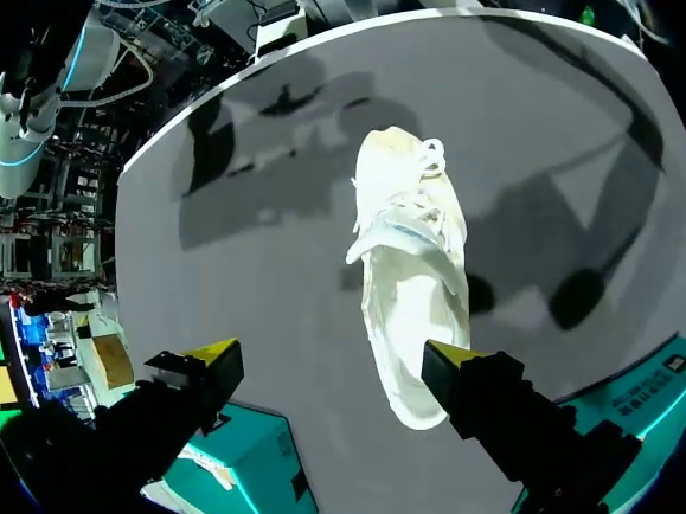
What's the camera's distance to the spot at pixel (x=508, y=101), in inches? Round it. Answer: About 9 in.
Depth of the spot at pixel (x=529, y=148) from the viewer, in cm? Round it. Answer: About 22 cm.
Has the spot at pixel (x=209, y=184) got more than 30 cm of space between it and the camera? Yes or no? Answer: Yes.
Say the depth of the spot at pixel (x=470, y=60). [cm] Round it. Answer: About 24 cm.
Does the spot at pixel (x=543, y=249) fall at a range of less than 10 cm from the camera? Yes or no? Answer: No.
